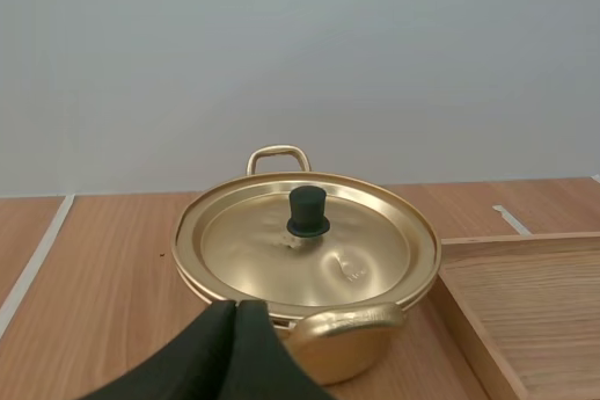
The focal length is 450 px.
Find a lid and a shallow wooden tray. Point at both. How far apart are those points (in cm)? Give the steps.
Lid: pixel (308, 242), depth ≈ 27.4 cm
Shallow wooden tray: pixel (546, 313), depth ≈ 32.2 cm
Gap across the image ≈ 18.2 cm
Depth gap = 32.2 - 27.4 = 4.8 cm
Distance = √(gap across the image² + depth gap²) = √(18.2² + 4.8²) = 18.8 cm
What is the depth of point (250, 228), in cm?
29.0
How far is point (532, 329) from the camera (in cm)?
30.7
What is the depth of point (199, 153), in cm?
46.6
